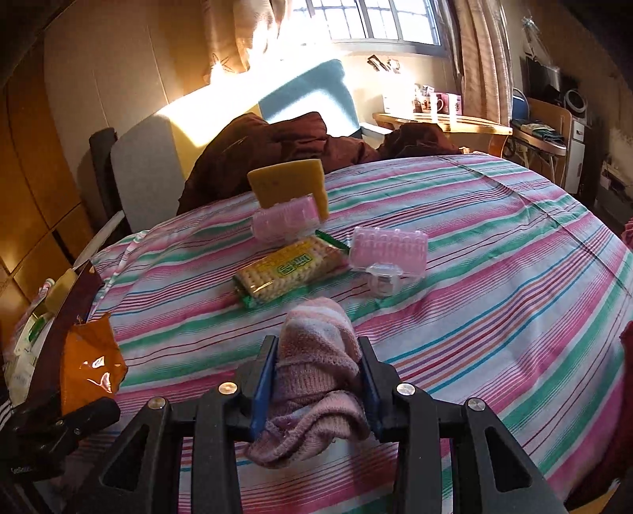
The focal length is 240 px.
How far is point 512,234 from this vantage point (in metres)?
0.212

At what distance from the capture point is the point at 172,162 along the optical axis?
79.8cm

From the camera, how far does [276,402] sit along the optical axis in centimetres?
9.2

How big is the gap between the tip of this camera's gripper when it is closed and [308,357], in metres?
0.037

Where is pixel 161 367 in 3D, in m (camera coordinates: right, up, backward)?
(-0.131, -0.076, -0.167)

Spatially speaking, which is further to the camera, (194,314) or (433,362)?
(194,314)

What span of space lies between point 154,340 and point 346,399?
200 mm

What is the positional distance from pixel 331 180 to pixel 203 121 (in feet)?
2.455

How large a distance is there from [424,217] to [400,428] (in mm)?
259

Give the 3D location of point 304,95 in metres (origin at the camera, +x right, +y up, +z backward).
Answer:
(-0.043, 0.709, -0.754)

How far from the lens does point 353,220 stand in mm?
287

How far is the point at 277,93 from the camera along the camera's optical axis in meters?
0.739

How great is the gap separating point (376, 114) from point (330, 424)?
4.403 ft

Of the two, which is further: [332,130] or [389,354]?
[332,130]

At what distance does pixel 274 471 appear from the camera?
0.101m

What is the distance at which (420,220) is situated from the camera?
26.5cm

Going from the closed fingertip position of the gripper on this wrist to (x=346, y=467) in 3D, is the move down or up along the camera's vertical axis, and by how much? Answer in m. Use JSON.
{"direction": "down", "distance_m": 0.061}

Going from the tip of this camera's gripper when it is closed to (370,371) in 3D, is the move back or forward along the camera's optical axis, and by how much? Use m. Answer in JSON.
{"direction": "back", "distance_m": 0.041}

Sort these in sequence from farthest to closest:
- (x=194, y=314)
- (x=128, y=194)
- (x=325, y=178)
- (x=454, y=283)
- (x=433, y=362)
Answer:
(x=128, y=194)
(x=325, y=178)
(x=194, y=314)
(x=454, y=283)
(x=433, y=362)

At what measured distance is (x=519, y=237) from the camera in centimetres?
20.6

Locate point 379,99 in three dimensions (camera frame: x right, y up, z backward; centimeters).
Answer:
(32.6, 90.2, -95.8)

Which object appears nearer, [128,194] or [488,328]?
[488,328]

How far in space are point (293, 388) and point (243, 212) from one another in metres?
0.324

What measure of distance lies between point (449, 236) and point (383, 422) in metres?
0.225

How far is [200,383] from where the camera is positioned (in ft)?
0.504

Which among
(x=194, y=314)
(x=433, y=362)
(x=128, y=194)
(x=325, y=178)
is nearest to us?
(x=433, y=362)

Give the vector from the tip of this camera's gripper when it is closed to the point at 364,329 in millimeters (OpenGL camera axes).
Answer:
(33, 1, -36)
